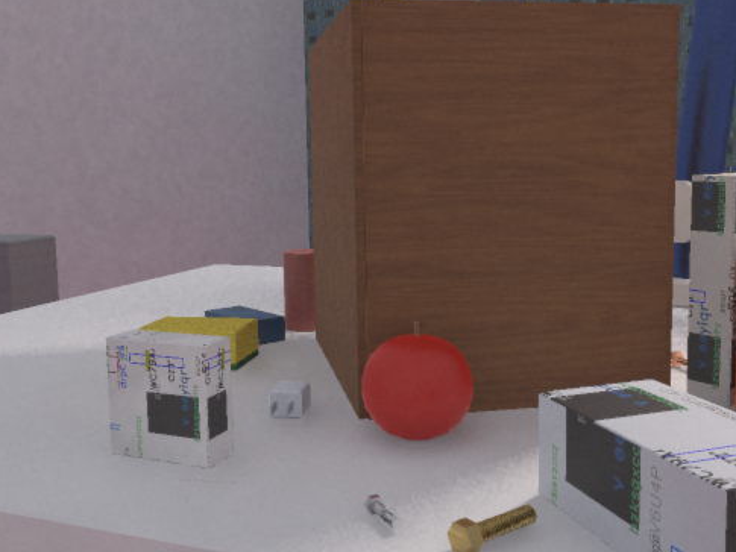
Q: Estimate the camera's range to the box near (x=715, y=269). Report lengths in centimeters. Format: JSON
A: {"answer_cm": 63.1}
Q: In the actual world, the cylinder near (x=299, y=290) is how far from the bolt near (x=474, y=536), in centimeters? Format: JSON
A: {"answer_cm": 55.2}
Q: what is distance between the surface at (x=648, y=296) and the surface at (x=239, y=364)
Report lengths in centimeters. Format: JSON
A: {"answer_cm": 37.1}
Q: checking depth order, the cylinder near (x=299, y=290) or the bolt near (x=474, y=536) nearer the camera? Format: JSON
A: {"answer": "bolt"}
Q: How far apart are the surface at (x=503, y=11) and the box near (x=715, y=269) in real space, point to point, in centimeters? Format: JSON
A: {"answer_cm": 25.6}
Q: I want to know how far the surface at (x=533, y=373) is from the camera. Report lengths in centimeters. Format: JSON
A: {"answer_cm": 63.8}
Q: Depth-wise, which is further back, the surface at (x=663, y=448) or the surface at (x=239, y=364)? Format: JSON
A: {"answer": "surface at (x=239, y=364)"}
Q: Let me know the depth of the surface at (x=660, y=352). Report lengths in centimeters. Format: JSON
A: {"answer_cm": 65.5}
